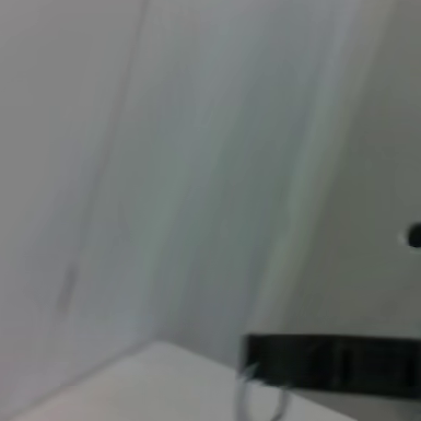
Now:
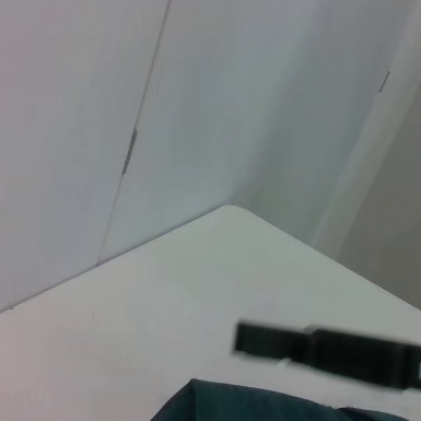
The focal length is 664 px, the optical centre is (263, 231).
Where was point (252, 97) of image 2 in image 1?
[169, 231]
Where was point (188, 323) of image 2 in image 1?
out of view
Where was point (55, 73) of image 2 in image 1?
[3, 211]
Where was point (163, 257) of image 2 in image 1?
[97, 390]
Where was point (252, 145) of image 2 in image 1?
[172, 277]
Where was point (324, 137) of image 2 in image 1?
[234, 268]
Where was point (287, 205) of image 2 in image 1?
[206, 336]
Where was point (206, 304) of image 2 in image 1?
out of view
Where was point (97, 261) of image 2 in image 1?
[34, 399]
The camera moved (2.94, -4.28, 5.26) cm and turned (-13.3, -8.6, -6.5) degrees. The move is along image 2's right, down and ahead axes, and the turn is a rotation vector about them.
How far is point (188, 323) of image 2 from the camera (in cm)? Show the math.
In image 1: out of view, so can't triangulate
Depth by eye ≈ 60.9 cm
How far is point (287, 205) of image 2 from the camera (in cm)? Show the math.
In image 1: (206, 336)
Lens distortion: small
Without the rotation = (206, 336) rotated by (13.3, 8.6, 6.5) degrees = (303, 180)
Parallax in y = 180 - 205 = -25 px
Pixels from centre = 180 - 231 = -51 px
Depth = (focal length * move down - pixels from centre * move ahead) / parallax = (664 * (-4.28) - (-51) * 5.26) / (-25) = (-2841.92 - (-268.26)) / (-25) = -2573.66 / (-25) = 102.9 cm
